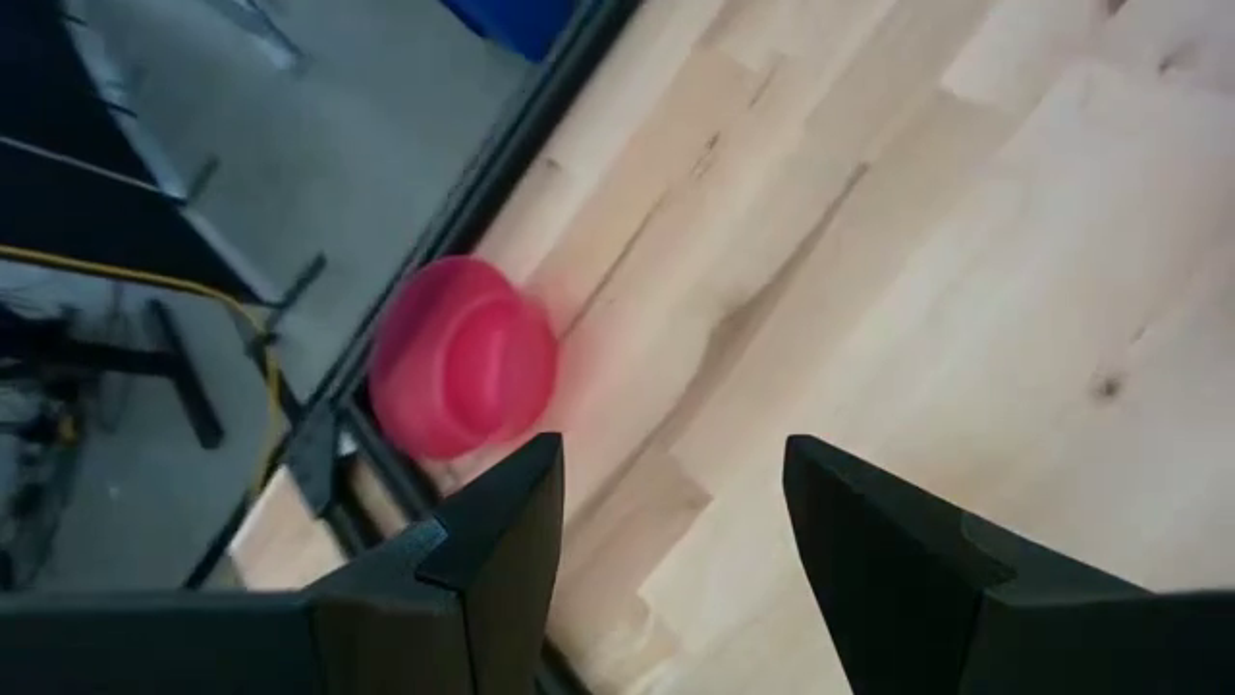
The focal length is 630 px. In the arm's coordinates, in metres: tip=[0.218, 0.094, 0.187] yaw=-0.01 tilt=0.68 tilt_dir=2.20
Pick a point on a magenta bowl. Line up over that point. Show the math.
Magenta bowl: pixel (464, 361)
Where the gripper would land: (838, 465)
Offset right in the picture ≈ -0.231 m
Offset up in the picture ≈ 0.069 m
Picture right, in the arm's axes = (cos(yaw), sin(yaw)) = (cos(-0.01), sin(-0.01)) = (1.000, -0.010)
Picture up, in the arm's axes = (-sin(yaw), cos(yaw)) = (0.010, 1.000)
Move = offset right · picture right + offset up · picture up = -0.231 · (1.000, -0.010) + 0.069 · (0.010, 1.000) = (-0.230, 0.071) m
Target = tip + move = (0.218, 0.094) + (-0.230, 0.071) = (-0.012, 0.165) m
Length of the move = √((-0.230)² + 0.071²) = 0.241 m
Lined up to begin with (within 0.02 m)? 0.241 ≥ 0.02, so no
